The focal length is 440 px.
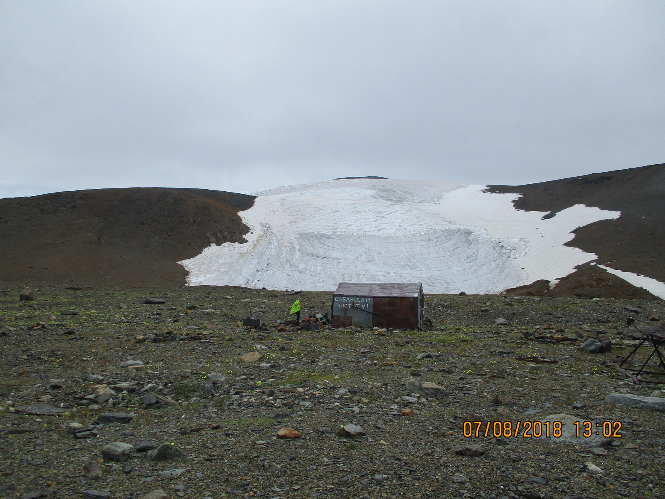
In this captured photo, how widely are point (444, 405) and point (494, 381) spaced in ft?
6.58

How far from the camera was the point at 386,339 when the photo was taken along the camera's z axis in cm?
1451

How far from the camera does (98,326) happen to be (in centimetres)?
1523

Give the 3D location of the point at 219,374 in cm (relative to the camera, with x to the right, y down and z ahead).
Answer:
(-233, 258, 915)

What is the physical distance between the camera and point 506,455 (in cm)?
573

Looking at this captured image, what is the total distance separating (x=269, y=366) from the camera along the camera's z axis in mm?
10211

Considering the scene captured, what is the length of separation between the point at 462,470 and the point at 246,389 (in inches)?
176

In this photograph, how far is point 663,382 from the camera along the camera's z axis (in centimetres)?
860

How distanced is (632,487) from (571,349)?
27.0 ft

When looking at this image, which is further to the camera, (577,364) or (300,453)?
(577,364)

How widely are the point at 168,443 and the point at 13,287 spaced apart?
2634 centimetres

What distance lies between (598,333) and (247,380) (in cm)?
1206

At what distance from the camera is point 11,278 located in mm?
29297

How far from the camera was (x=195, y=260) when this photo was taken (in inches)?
1390

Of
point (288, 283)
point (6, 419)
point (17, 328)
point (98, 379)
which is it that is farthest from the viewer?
point (288, 283)

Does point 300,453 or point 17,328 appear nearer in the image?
point 300,453

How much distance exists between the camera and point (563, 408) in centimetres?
733

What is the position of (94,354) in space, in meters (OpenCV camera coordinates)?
(-5.88, 2.58, 10.98)

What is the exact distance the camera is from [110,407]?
291 inches

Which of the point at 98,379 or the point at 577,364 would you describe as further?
the point at 577,364

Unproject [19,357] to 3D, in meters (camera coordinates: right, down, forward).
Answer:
(-7.30, 2.52, 10.37)

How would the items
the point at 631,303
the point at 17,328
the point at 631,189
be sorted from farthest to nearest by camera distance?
the point at 631,189
the point at 631,303
the point at 17,328

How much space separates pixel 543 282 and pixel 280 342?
21671 mm
